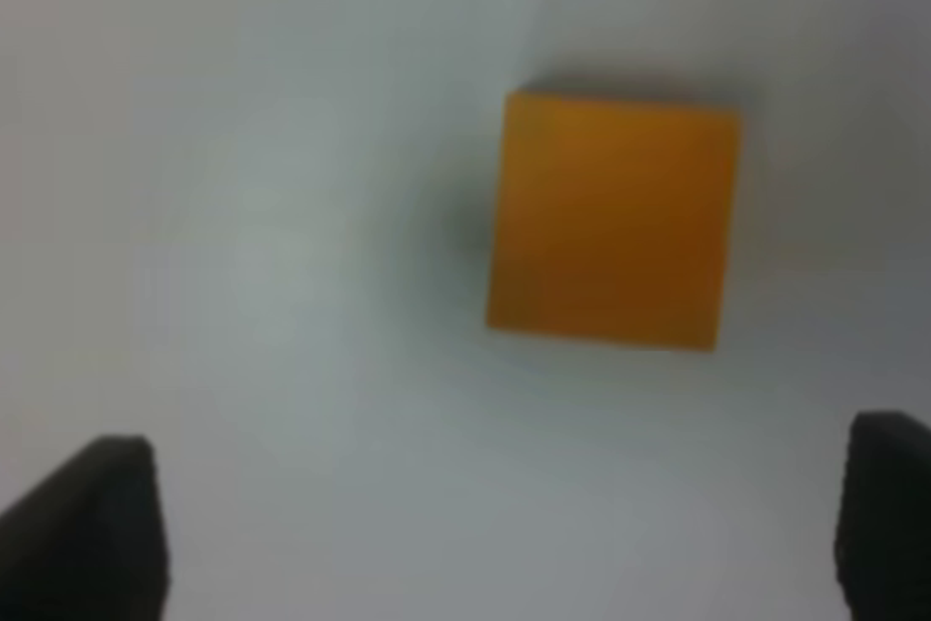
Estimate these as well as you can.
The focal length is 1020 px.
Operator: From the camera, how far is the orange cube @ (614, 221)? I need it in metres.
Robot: 0.17
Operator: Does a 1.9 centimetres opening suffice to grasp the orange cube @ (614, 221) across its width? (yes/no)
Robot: No.
